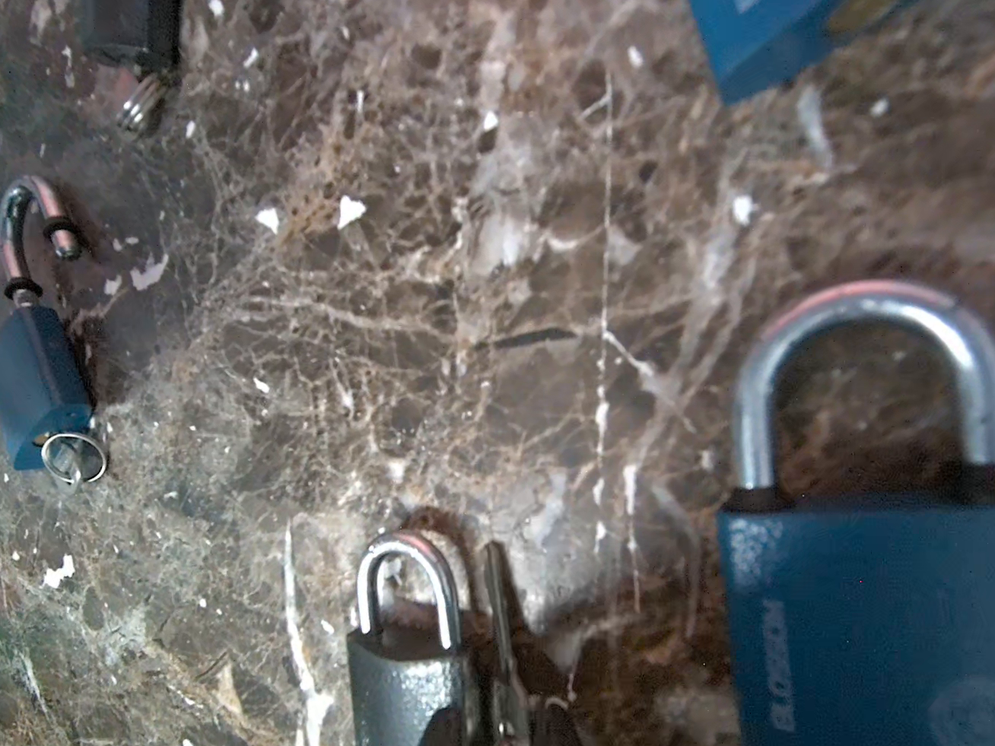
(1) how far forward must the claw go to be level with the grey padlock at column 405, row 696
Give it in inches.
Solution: 0.5 inches.
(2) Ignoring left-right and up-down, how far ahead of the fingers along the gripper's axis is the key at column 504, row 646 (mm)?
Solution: 16 millimetres.
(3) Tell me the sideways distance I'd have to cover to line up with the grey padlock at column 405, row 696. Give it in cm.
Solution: Left: 1.7 centimetres.
